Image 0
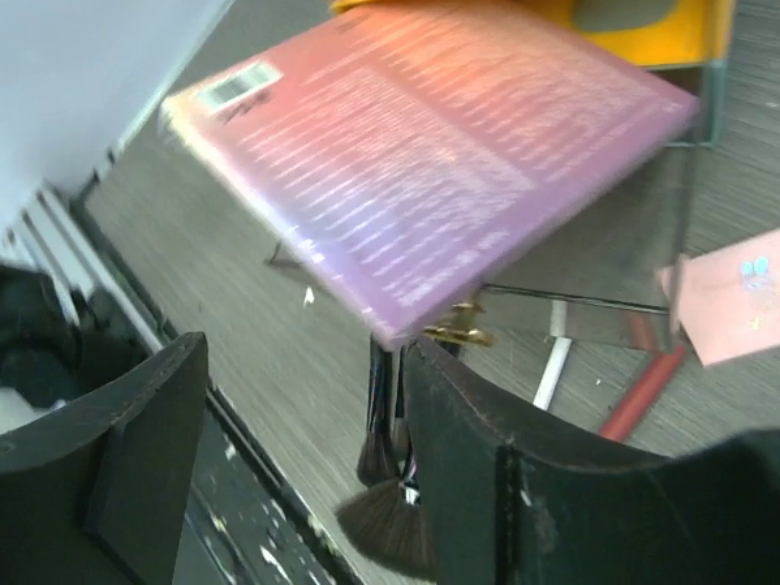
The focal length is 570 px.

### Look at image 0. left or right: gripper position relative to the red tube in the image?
left

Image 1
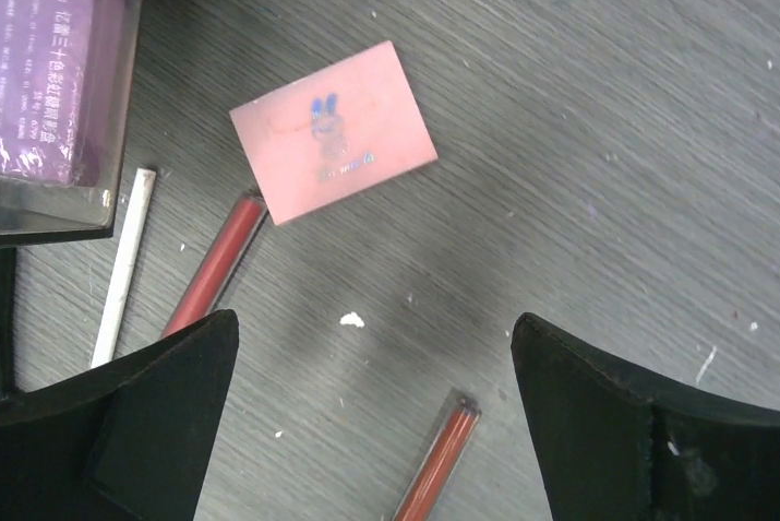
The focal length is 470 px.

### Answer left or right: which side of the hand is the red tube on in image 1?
left

